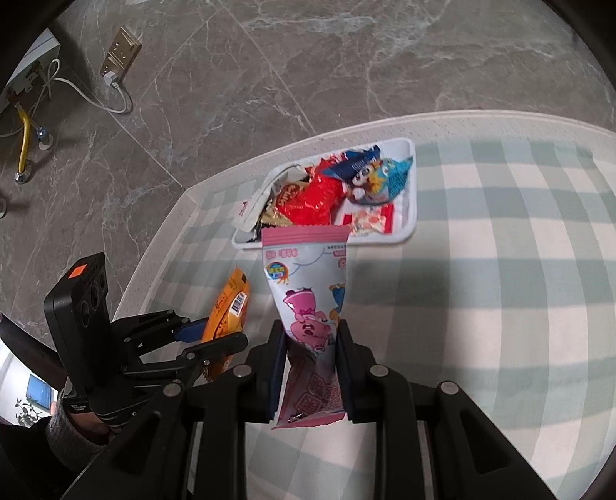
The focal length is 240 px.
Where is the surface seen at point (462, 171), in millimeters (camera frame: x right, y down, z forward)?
(210, -119, 249)

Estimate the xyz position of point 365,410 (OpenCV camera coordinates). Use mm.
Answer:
(20, 52, 65)

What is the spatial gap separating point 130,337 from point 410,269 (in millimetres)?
277

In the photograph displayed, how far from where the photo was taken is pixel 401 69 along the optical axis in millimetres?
221

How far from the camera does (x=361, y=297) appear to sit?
0.776ft

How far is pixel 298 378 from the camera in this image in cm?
10.3

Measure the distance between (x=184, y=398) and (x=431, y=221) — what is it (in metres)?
0.273

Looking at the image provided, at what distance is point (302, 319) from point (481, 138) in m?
0.368

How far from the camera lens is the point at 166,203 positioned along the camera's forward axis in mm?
587

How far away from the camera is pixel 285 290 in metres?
0.102

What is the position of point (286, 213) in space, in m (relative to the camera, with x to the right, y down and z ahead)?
(-0.027, -0.060, 0.300)

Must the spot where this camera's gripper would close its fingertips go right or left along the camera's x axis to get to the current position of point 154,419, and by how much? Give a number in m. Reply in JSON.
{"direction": "left", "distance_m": 0.051}

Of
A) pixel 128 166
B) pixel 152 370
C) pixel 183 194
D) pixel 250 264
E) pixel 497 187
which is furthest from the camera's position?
pixel 183 194

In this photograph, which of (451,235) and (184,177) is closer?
(451,235)

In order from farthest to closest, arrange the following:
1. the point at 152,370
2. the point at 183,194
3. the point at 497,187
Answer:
the point at 183,194 > the point at 497,187 > the point at 152,370

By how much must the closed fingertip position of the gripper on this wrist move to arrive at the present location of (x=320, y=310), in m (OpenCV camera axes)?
(0.005, -0.013, -0.027)

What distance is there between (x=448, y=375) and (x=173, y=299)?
1.616ft

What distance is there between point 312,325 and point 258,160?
0.440m

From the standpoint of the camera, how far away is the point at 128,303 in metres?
0.489

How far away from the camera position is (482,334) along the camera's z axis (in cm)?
15.3

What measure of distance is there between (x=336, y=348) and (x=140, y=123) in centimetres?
69.8

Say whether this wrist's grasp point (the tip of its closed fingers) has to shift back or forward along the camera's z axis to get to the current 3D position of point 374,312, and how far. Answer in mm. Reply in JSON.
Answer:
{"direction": "forward", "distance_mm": 91}

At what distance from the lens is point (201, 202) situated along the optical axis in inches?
25.34

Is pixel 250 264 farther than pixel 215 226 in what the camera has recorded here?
No

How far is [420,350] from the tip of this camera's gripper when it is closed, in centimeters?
11.9

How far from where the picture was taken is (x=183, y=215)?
2.033ft

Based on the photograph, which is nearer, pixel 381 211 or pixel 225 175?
pixel 381 211
